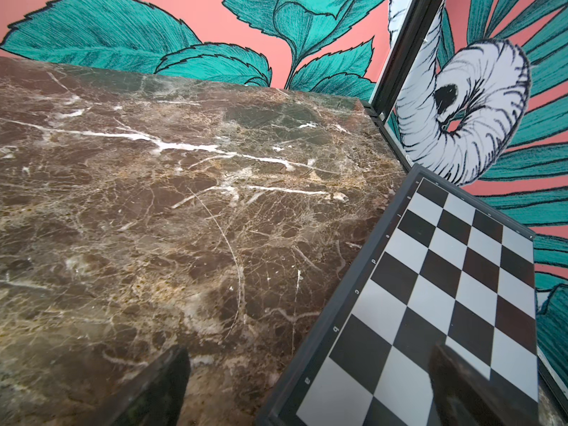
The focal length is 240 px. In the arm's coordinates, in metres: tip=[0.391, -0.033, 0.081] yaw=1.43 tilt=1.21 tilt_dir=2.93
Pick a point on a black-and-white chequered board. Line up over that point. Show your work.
Black-and-white chequered board: pixel (449, 288)
Where the gripper would land: (296, 373)
Gap right in the picture ≈ 0.108 m
Gap up in the picture ≈ 0.054 m
Picture right, in the arm's axes = (cos(yaw), sin(yaw)) = (cos(1.43), sin(1.43)) = (0.140, 0.990)
Picture up, in the arm's axes = (-sin(yaw), cos(yaw)) = (-0.990, 0.140)
Move = gap right · picture right + gap up · picture up = 0.108 · (0.140, 0.990) + 0.054 · (-0.990, 0.140) = (-0.038, 0.114) m
Goal = tip + move = (0.391, -0.033) + (-0.038, 0.114) = (0.353, 0.081) m
Distance to move = √((-0.038)² + 0.114²) = 0.120 m
Lined up already (within 0.02 m)? 0.120 ≥ 0.02, so no
